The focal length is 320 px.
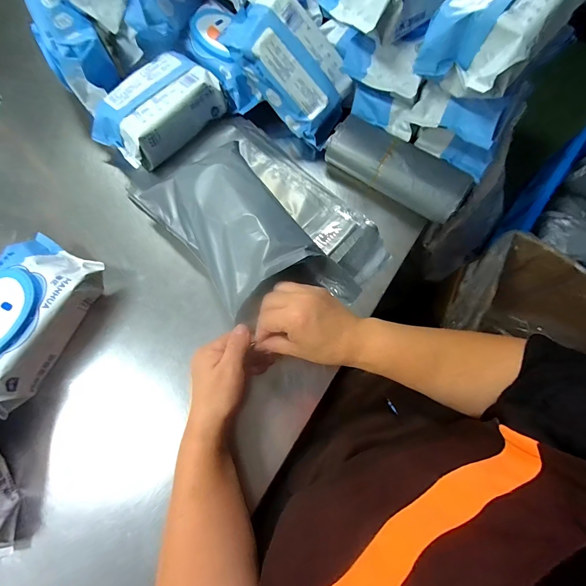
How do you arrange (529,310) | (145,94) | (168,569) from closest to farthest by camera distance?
(168,569), (145,94), (529,310)

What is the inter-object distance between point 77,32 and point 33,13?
0.070 metres

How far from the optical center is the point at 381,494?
0.258 meters

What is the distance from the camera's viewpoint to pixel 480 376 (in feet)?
1.061

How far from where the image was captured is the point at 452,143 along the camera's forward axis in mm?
460

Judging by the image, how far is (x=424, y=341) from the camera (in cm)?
33.2

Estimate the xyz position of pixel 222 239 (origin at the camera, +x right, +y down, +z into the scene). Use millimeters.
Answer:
(-83, -63, 380)

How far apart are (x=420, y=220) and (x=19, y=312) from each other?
52.5 centimetres

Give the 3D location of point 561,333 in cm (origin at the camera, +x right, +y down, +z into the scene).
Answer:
(63.2, 9.7, 76.0)

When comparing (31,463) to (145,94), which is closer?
(31,463)

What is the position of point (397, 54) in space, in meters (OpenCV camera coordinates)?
(0.129, -0.294, 0.398)

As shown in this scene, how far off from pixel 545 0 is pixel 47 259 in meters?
0.595

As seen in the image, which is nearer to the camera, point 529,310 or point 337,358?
point 337,358

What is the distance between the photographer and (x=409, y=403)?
380 mm

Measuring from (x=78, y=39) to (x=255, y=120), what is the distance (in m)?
0.256

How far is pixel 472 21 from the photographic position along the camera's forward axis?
0.316 m

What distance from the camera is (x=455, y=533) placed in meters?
0.196

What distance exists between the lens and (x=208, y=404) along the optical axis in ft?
1.079

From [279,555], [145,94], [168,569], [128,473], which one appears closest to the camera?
[279,555]

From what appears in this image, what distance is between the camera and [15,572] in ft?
1.148

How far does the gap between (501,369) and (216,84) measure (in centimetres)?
51.6

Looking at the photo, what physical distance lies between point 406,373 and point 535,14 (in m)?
0.365

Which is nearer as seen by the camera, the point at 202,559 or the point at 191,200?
the point at 202,559
